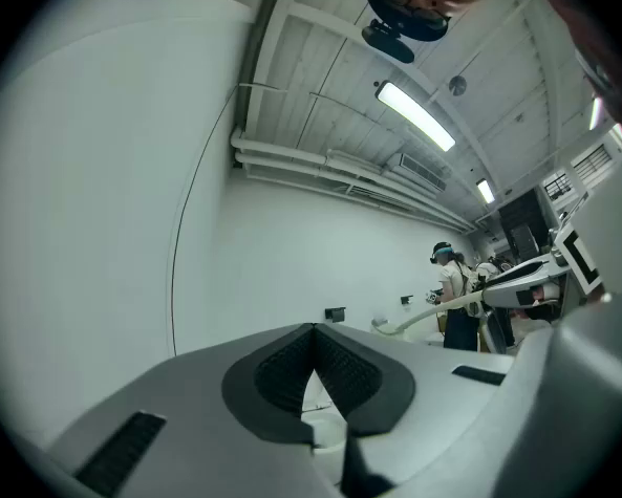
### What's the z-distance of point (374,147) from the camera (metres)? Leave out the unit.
1.58

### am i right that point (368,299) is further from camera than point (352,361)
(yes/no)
Yes.

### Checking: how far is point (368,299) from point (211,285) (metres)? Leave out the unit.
1.44

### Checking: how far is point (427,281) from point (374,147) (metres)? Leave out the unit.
2.00

